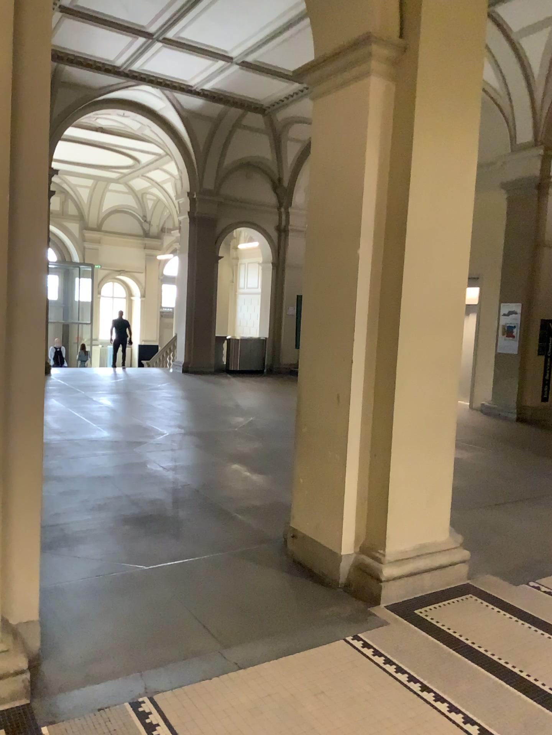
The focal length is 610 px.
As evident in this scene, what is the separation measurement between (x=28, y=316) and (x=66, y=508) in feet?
8.61

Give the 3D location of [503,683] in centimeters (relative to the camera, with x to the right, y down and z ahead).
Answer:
(104, 147, 277)

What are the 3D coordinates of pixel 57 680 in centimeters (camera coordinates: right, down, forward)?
(-94, 140, 265)

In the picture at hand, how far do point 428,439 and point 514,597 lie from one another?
1.06 metres

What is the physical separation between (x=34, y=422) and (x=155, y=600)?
4.46ft

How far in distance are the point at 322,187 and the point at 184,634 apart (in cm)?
272

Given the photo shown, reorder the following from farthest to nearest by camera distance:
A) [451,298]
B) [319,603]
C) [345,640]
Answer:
[451,298] → [319,603] → [345,640]

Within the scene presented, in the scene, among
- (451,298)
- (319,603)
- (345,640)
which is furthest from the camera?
(451,298)

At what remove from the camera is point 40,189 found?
2.61 m

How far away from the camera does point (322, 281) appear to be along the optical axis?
12.7ft

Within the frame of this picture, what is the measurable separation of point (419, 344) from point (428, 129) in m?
1.25

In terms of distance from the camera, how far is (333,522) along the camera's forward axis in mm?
3811

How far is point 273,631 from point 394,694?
715 mm

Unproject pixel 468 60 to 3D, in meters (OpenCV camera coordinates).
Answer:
(1.15, -1.78, 3.62)

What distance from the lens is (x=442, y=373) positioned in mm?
3703

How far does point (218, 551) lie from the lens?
13.7 ft

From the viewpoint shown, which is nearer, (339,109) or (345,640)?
(345,640)

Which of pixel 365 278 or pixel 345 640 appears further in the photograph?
pixel 365 278

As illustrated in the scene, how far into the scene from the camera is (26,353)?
8.71 feet

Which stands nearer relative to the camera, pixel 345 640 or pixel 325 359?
pixel 345 640

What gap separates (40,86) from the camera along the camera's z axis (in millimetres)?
2488

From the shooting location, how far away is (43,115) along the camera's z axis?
99.2 inches

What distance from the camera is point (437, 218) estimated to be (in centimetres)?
364
